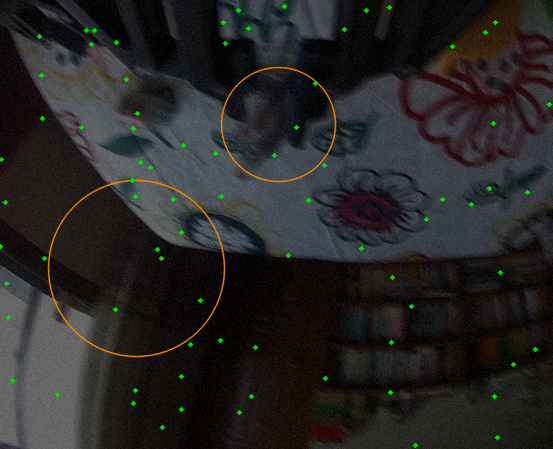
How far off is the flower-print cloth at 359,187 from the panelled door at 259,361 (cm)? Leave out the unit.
158.9
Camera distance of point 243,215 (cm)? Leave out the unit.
36.7
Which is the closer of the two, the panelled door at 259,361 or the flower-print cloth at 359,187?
flower-print cloth
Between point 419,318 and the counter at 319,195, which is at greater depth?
point 419,318
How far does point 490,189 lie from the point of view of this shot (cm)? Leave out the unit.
22.0
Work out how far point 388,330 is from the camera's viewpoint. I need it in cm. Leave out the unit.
123.0
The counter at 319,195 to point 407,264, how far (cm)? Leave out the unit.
131.7
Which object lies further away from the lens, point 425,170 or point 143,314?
point 143,314
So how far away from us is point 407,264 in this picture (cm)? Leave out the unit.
135.0
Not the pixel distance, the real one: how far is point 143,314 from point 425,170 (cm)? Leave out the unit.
139.8
